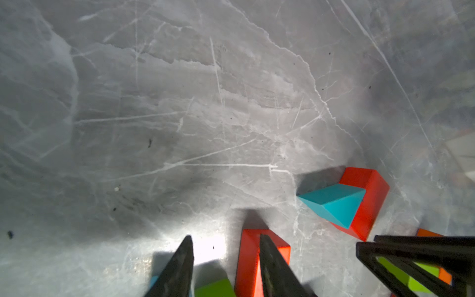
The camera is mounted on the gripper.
- the light blue block seen at <335, 201> offset from gripper (L/R) (cm): 9 to the right
- L/R of the small red block seen at <248, 287> w.r.t. gripper: right
- up-down alignment to the small red block seen at <248, 287>, tool frame (cm): 6 down
- the light blue block seen at <335, 201> offset from fingertips along pointing direction (cm): 5
